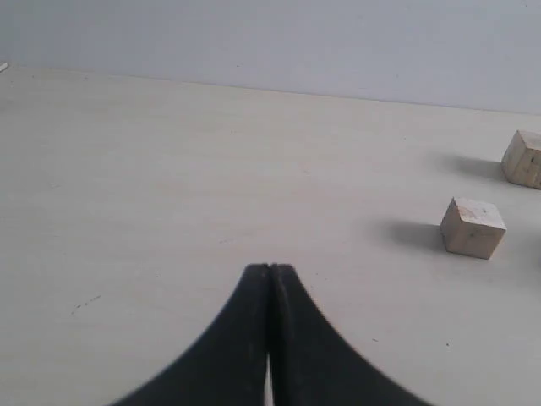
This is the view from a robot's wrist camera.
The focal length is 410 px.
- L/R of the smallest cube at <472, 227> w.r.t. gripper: right
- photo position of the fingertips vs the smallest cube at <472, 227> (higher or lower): lower
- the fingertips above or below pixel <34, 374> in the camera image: above
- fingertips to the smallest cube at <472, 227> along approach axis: 9.5 in
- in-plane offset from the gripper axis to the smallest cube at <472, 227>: right 7.2 in, down 3.9 in
